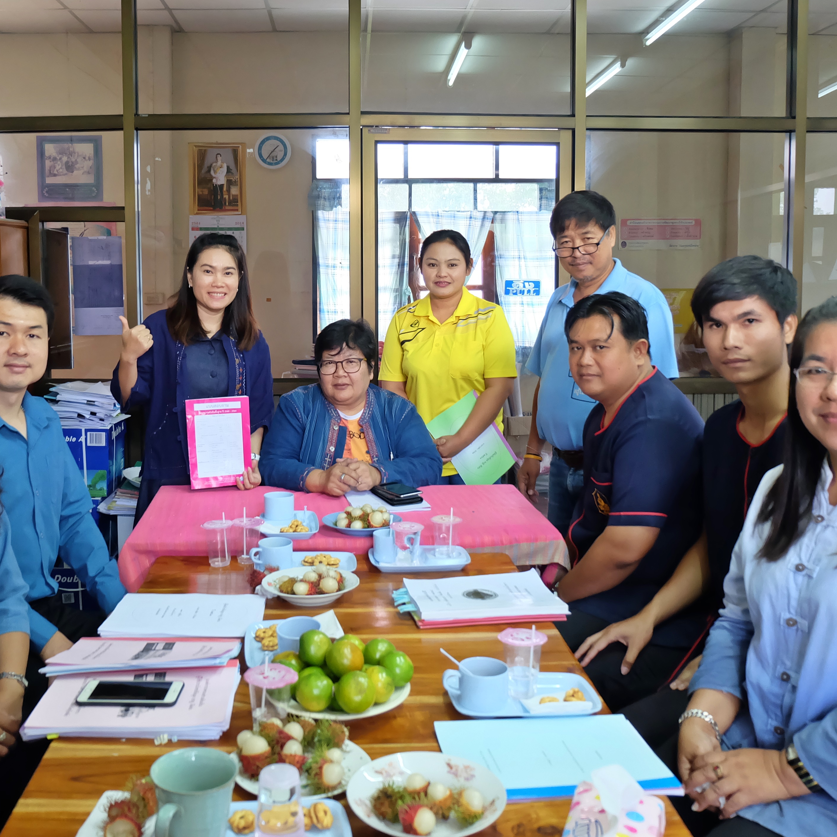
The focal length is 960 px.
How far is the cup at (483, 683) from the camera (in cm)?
155.1
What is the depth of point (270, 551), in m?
2.20
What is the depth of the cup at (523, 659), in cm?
158.7
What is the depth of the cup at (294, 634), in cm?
172.3
